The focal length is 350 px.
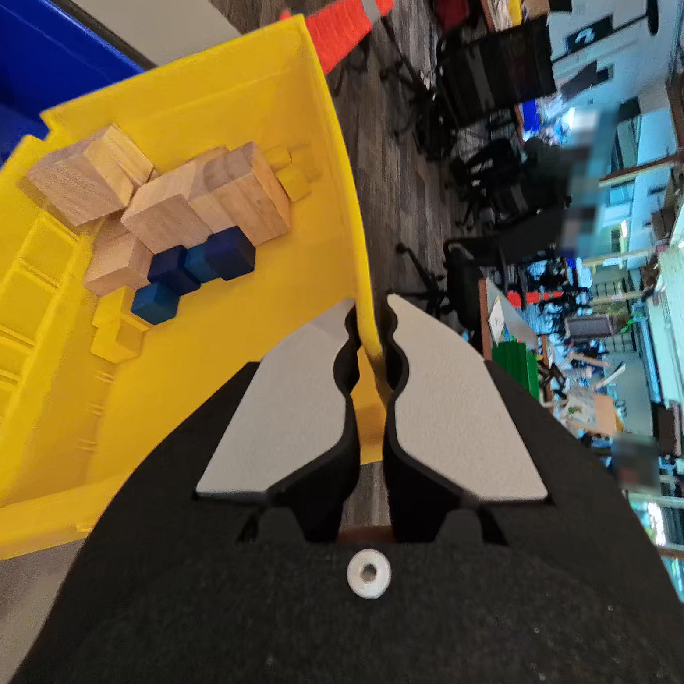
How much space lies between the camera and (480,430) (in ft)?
0.242

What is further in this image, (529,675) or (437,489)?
(437,489)

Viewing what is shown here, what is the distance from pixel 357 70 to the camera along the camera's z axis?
2.146 meters

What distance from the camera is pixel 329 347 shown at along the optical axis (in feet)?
0.328

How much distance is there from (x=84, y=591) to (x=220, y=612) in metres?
0.022

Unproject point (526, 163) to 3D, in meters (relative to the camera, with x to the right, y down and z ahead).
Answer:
(1.590, -1.531, 2.815)

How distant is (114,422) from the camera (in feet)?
0.752

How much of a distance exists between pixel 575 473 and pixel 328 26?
1970 mm

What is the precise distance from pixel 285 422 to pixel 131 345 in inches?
8.27

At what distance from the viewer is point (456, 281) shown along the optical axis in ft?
6.412

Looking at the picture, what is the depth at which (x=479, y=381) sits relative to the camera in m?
0.086

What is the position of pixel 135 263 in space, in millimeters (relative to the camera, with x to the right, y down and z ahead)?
(-137, -54, 251)

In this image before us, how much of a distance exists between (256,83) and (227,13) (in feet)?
5.282

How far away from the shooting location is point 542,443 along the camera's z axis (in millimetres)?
70

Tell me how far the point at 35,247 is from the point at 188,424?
23.0 cm

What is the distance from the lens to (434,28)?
3.470m

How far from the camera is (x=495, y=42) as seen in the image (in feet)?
6.373

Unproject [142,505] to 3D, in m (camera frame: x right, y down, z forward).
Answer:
(-0.034, 0.028, 0.066)

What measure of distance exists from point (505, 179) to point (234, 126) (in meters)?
3.435
